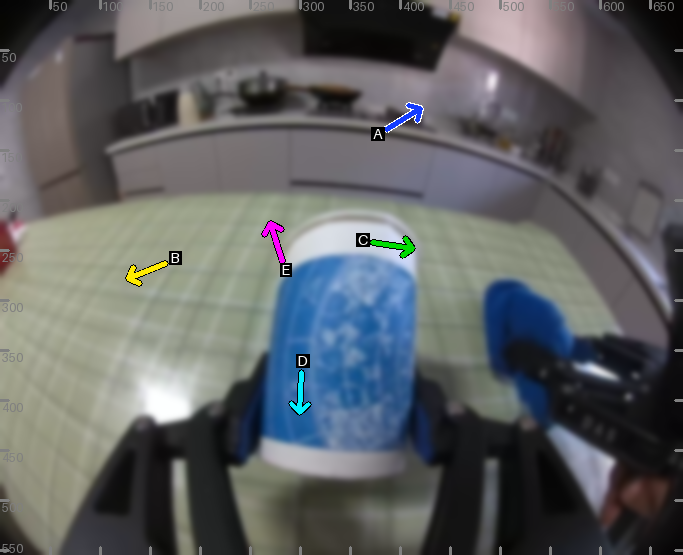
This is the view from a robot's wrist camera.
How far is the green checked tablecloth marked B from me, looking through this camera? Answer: 204 mm.
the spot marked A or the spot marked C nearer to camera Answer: The spot marked C.
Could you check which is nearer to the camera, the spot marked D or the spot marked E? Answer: The spot marked D.
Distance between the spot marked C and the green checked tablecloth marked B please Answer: 260 mm.
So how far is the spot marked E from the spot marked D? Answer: 238 mm.
